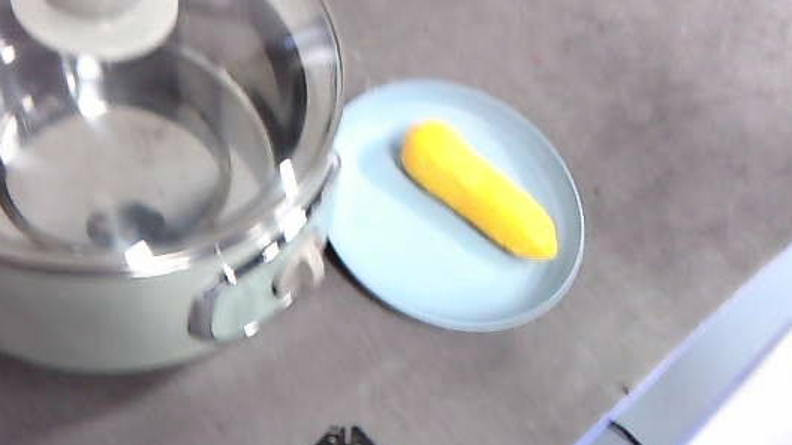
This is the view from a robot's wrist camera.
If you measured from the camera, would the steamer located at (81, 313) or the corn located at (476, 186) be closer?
the steamer

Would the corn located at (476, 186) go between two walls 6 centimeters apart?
yes

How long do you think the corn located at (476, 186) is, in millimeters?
around 137 millimeters

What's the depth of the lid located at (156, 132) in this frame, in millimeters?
around 437 millimeters

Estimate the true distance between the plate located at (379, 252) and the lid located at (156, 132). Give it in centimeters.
around 16.5 centimeters

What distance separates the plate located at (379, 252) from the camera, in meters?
around 0.466 meters

